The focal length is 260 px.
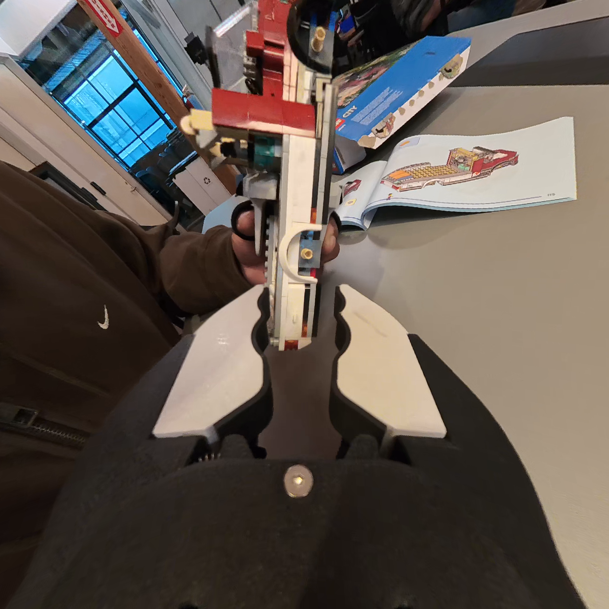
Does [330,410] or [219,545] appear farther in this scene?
[330,410]

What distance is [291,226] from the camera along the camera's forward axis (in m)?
0.13

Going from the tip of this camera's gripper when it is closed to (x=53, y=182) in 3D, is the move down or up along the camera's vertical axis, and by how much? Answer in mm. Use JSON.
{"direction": "up", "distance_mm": 279}

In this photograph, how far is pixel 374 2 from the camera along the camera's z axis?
1.60 m

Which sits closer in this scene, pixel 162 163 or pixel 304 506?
pixel 304 506

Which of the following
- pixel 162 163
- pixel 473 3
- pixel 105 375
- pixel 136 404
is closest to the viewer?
pixel 136 404

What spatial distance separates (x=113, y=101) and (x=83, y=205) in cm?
525.8

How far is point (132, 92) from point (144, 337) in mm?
5396

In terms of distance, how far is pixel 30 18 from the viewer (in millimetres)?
2684

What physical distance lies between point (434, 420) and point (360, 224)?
0.27m

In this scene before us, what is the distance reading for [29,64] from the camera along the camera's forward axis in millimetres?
2999

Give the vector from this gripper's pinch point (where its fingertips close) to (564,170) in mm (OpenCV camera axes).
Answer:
(221, -105, 71)

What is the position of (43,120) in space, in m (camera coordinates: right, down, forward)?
(-2.734, -1.924, 2.675)

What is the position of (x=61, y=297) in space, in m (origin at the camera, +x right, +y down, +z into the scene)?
(-0.232, -0.007, 0.244)

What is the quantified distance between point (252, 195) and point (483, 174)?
239 mm

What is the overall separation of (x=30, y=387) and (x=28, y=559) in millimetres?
111

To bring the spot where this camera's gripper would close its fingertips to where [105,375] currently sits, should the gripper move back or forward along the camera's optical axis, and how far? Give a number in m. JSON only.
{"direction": "forward", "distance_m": 0.110}

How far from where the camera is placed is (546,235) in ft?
0.63

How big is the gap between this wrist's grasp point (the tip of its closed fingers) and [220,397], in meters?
0.08

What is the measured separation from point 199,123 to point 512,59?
521 millimetres

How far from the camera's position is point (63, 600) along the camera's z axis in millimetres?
37

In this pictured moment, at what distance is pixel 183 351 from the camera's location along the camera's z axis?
8.6 centimetres

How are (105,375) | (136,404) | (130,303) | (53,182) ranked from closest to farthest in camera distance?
1. (136,404)
2. (105,375)
3. (130,303)
4. (53,182)

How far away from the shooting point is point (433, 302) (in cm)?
20.7

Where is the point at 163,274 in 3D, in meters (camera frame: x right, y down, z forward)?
(-0.194, -0.042, 0.351)

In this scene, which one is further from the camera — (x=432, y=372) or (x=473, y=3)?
(x=473, y=3)

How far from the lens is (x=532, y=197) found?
21.5 centimetres
